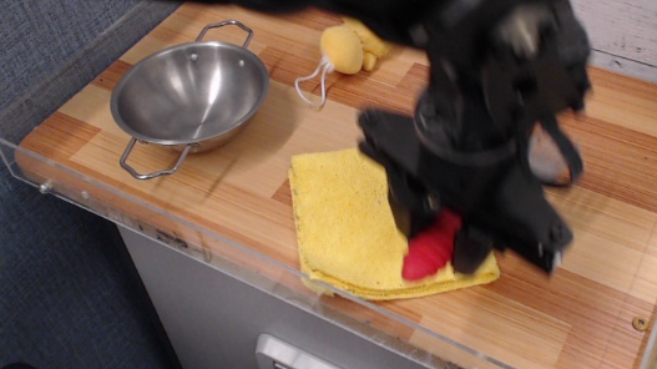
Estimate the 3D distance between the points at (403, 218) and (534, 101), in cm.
12.4
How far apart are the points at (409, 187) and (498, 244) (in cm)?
4.5
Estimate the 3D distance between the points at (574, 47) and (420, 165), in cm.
8.6
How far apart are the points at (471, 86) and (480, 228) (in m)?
0.10
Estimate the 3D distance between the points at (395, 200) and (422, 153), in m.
0.05
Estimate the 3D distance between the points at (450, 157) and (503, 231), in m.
0.06
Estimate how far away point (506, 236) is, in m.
0.31
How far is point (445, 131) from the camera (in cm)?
26.6
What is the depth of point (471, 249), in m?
0.32
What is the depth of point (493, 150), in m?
0.26
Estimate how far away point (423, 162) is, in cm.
29.8
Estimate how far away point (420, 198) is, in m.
0.33
